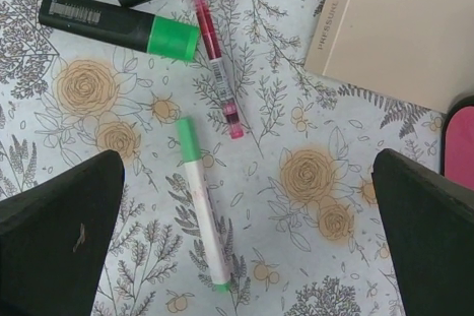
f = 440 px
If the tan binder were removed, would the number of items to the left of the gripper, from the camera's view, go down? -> no
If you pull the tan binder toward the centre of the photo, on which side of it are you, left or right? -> left
